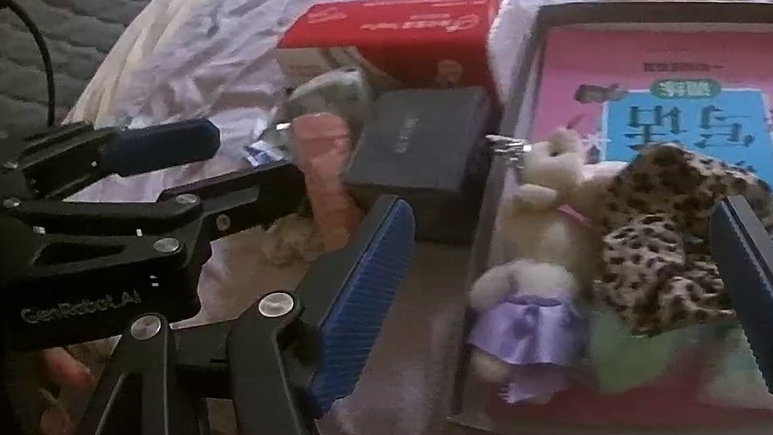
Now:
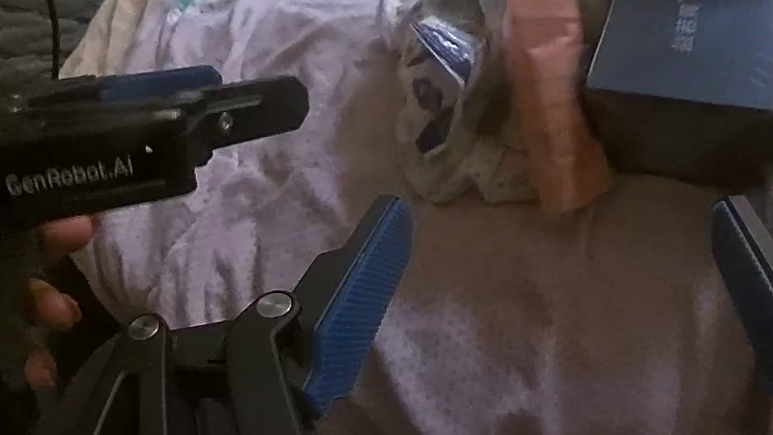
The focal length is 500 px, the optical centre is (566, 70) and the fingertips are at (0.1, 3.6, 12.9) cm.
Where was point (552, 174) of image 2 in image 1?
[331, 241]
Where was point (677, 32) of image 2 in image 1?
[398, 140]
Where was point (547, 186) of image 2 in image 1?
[331, 248]
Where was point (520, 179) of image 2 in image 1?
[322, 245]
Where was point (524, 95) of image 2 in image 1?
[312, 190]
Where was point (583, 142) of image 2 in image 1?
[352, 217]
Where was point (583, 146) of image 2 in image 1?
[352, 220]
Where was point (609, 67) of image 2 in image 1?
[358, 167]
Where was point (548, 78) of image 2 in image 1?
[324, 178]
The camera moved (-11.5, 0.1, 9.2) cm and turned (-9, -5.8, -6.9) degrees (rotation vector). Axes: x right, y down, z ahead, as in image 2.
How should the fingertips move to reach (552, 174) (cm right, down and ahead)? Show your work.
In image 1: (331, 241)
Lens distortion: too large to triangulate
Estimated depth ≈ 19.7 cm
Right of the camera = (x − centre x) × depth / focal length = (552 − 566) × 19.7 / 500 = -0.6 cm
Down from the camera = (y − centre y) × depth / focal length = (174 − 70) × 19.7 / 500 = 4.1 cm
Offset = (right, down, depth) − fingertips = (-0.6, 4.1, 19.7) − (0.1, 3.6, 12.9) = (-0.7, 0.5, 6.8) cm
Between the fingers? no
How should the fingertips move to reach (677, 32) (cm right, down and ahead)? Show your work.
In image 1: (398, 140)
Lens distortion: small
With the camera's turn undone = (398, 140) rotated by (9, 5.8, 6.9) degrees = (451, 43)
Disparity in x = 451 − 677 = -226 px
Pixels from centre = 451 − 566 = -115 px
Depth = (focal length × move right − pixels from centre × move ahead) / disparity = (500 × (-11.5) − (-115) × 9.2) / (-226) = (-5750 − (-1058)) / (-226) = -4692 / (-226) = 20.8 cm
Right of the camera = (x − centre x) × depth / focal length = (677 − 566) × 20.8 / 500 = 4.6 cm
Down from the camera = (y − centre y) × depth / focal length = (32 − 70) × 20.8 / 500 = -1.6 cm
Offset = (right, down, depth) − fingertips = (4.6, -1.6, 20.8) − (0.1, 3.6, 12.9) = (4.5, -5.2, 7.9) cm
Between the fingers? no
